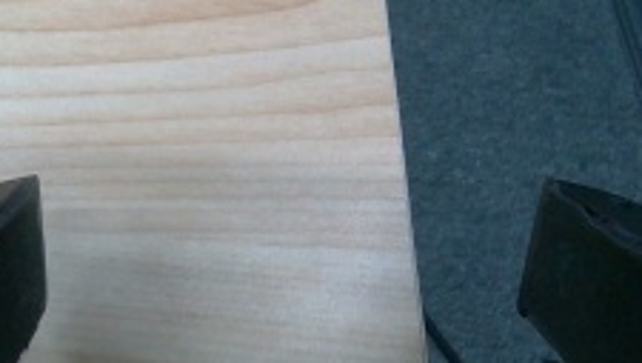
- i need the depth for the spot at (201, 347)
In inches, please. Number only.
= 4.3
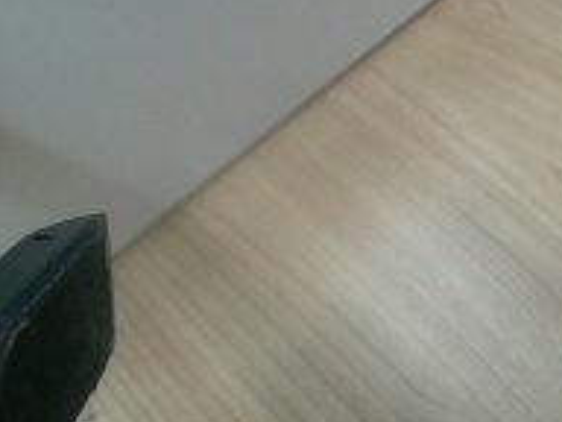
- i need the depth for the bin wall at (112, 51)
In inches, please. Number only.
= 7.7
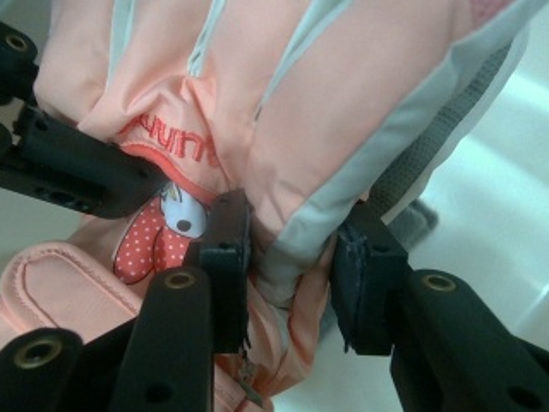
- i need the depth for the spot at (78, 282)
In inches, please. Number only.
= 3.3
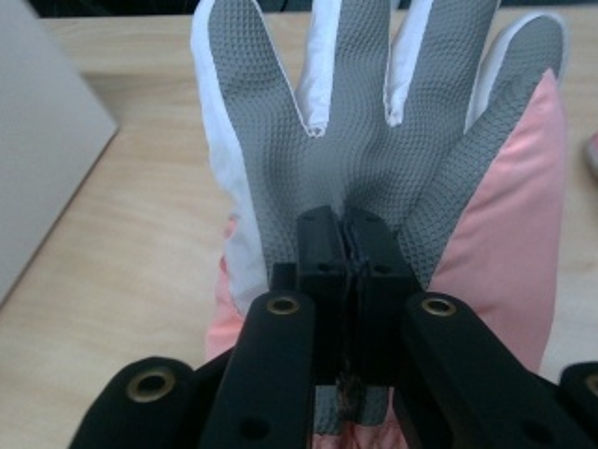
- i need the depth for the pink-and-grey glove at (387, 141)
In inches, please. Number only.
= 4.8
